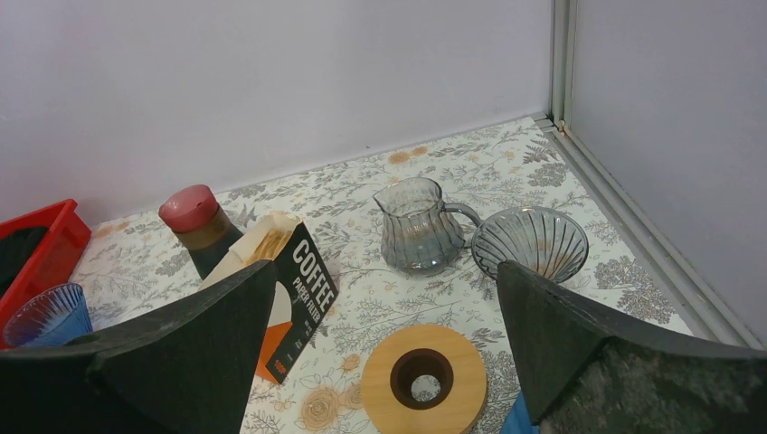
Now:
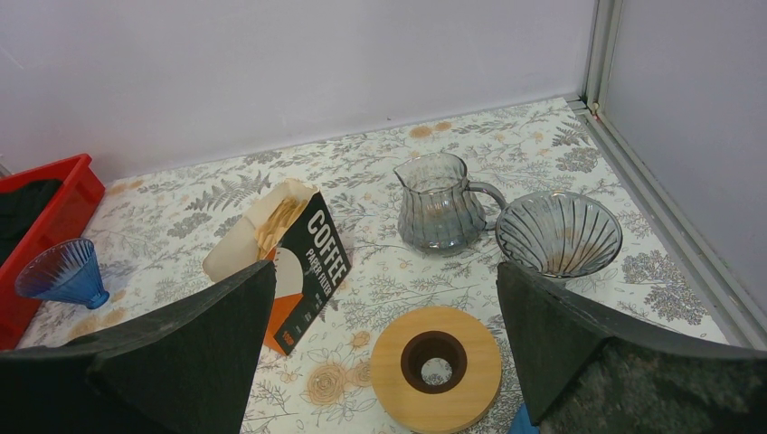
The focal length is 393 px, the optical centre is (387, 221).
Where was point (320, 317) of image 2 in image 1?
[311, 344]
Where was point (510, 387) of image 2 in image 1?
[497, 397]
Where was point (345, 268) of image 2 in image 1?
[333, 294]
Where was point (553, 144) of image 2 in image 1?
[524, 161]
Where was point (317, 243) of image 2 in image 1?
[304, 272]
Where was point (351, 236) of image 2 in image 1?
[337, 262]
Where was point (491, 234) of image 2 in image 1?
[469, 252]
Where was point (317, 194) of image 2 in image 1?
[301, 225]
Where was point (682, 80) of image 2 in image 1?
[634, 97]
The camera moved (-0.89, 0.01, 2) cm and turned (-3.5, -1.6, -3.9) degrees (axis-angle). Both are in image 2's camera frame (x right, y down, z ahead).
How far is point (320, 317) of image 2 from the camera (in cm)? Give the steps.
Same point in image 1: (311, 344)
Lens distortion: small
Without the rotation = (311, 344) rotated by (3.5, 1.6, 3.9) degrees = (316, 313)
Shift in x = 316 − 320 = -4 px, too small to triangulate
Depth ≈ 45.1 cm
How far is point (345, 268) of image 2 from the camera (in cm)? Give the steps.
Same point in image 1: (333, 294)
Lens distortion: small
Without the rotation = (333, 294) rotated by (3.5, 1.6, 3.9) degrees = (341, 266)
Shift in x = 341 − 345 = -4 px, too small to triangulate
Depth ≈ 48.3 cm
